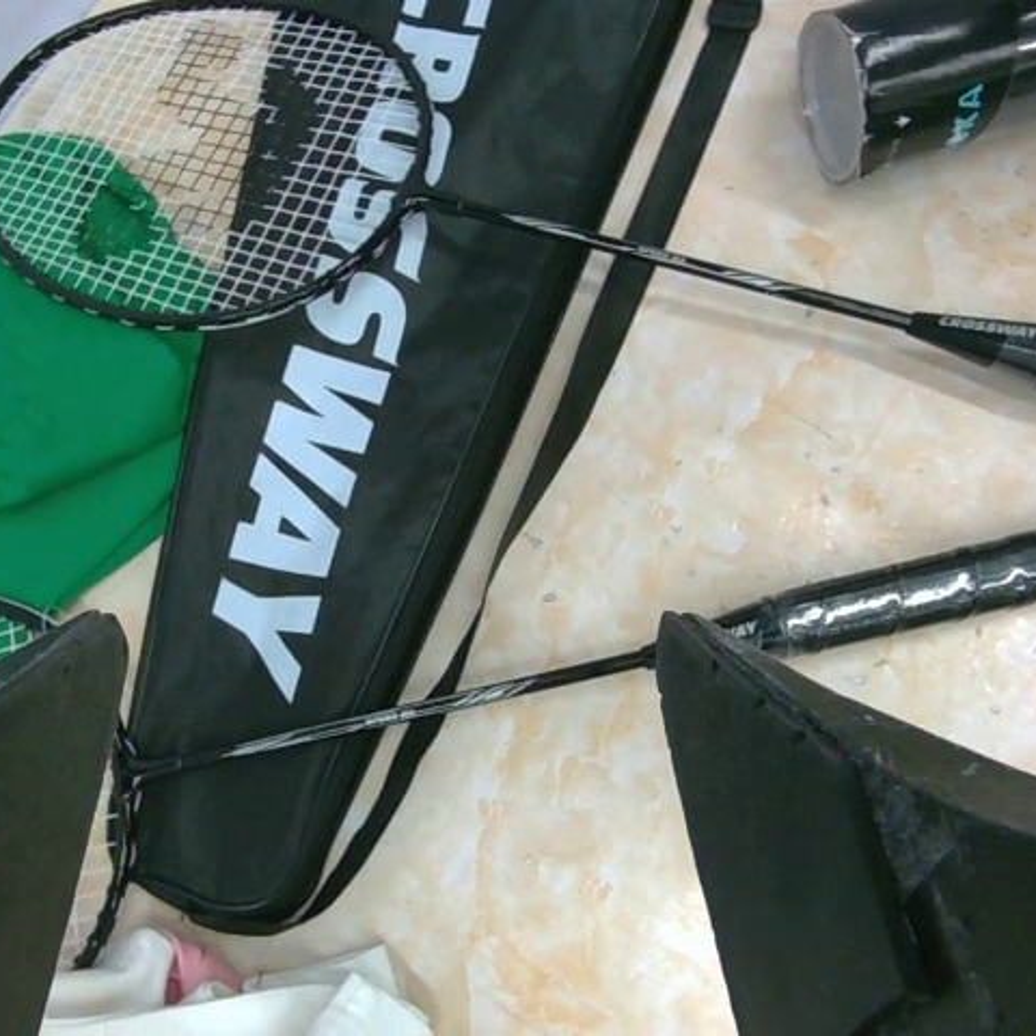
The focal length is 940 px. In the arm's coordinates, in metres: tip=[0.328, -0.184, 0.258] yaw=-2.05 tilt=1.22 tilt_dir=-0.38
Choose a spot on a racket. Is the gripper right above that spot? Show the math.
Racket: pixel (201, 156)
Where the gripper would land: (549, 763)
Error right in the image ≈ -0.154 m
Error up in the image ≈ 0.299 m
Image right, in the arm's axes = (cos(yaw), sin(yaw)) = (cos(-2.05), sin(-2.05)) = (-0.461, -0.887)
Image up, in the arm's axes = (-sin(yaw), cos(yaw)) = (0.887, -0.461)
Move = error right × image right + error up × image up = -0.154 × (-0.461, -0.887) + 0.299 × (0.887, -0.461) = (0.336, -0.001) m
New position = tip + move = (0.328, -0.184) + (0.336, -0.001) = (0.664, -0.185) m
Length of the move = √(0.336² + (-0.001)²) = 0.336 m
Lined up (within 0.02 m)? 0.336 ≥ 0.02, so no
